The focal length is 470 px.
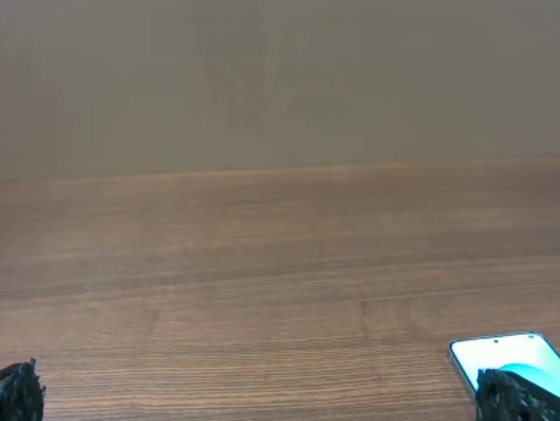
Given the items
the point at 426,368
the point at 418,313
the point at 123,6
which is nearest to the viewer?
the point at 426,368

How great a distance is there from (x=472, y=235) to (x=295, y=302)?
20.3cm

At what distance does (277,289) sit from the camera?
0.40 meters

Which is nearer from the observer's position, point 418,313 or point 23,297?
point 418,313

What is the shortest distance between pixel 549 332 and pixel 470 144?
338 mm

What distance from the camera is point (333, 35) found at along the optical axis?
21.89 inches

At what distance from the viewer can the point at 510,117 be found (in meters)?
0.61

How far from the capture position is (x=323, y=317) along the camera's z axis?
1.207 feet

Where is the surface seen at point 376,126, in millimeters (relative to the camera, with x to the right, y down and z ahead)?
(124, -108, 610)

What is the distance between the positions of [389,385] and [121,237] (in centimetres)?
31.1

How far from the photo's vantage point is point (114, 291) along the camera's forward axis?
404 millimetres

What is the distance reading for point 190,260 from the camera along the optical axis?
44.4cm

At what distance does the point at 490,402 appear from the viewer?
0.10 m

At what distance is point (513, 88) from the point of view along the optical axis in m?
0.60

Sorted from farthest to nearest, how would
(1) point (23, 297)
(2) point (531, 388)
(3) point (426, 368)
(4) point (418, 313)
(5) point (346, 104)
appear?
(5) point (346, 104)
(1) point (23, 297)
(4) point (418, 313)
(3) point (426, 368)
(2) point (531, 388)

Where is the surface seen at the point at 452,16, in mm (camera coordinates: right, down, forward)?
(200, -225, 553)

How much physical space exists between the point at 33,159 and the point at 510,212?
587 millimetres

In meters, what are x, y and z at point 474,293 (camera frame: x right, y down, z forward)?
(0.161, 0.069, 0.388)

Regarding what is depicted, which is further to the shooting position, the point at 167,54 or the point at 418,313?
the point at 167,54

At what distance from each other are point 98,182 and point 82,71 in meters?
0.14

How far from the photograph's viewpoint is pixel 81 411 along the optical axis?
29.4cm

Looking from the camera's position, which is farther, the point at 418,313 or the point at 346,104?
the point at 346,104

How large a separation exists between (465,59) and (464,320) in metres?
0.35
